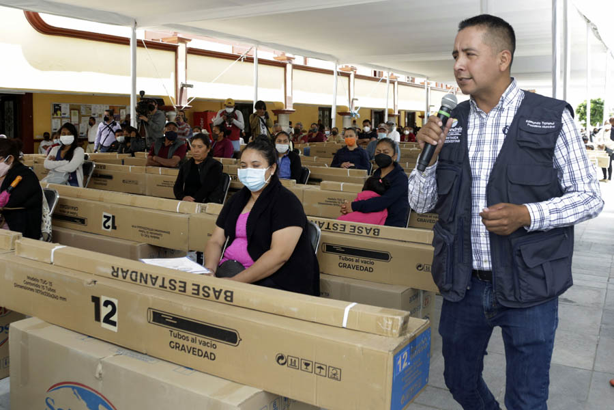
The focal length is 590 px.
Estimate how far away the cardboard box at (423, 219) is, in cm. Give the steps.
Endpoints: (409, 218), (436, 221)
Physical span ≈ 24.8 cm
Span in the image = √((436 - 409)² + (221 - 218)²) = 27 px
Distance from the camera = focal length × physical span / span in the image = 590 × 24.8 / 27 = 541.9 cm
